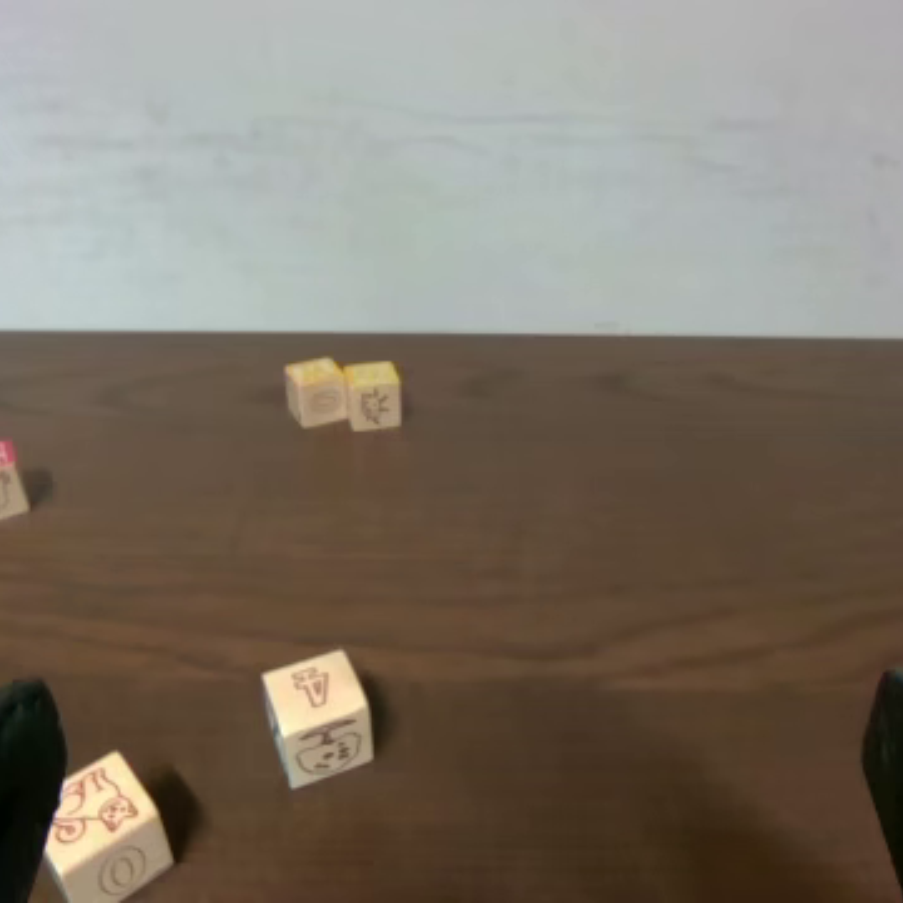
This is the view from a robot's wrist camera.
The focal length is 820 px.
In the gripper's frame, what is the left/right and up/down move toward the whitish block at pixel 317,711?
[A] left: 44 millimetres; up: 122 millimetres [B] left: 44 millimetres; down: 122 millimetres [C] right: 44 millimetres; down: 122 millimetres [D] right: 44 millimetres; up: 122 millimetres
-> B
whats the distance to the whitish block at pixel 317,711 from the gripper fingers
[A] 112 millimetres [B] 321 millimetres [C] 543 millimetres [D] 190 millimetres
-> D
